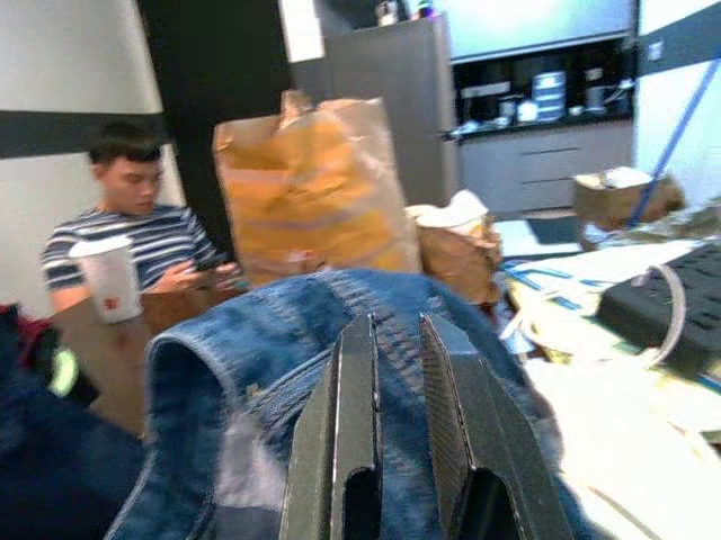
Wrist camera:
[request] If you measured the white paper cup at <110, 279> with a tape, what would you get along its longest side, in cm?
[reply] Estimated 12.6 cm.
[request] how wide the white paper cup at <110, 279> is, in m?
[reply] Best guess: 0.076 m.
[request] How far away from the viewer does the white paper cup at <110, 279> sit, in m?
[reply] I'd estimate 0.672 m.
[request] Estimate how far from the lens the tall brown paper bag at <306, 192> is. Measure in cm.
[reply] Roughly 38.1 cm.
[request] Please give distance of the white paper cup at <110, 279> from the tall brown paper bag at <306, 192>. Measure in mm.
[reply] Best guess: 447 mm.
